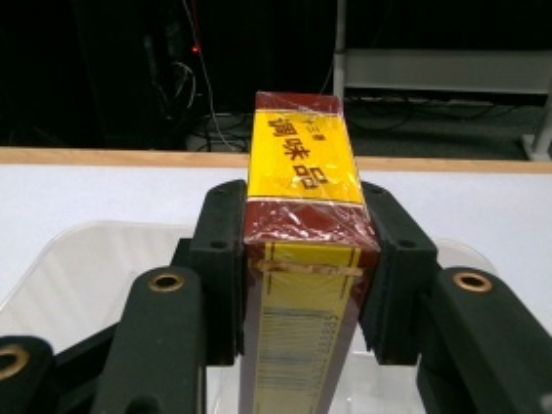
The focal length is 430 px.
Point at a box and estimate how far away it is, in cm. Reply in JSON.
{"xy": [311, 243], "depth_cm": 7.6}
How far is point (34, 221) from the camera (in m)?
0.414
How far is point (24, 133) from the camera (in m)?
1.342
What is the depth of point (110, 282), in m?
0.264
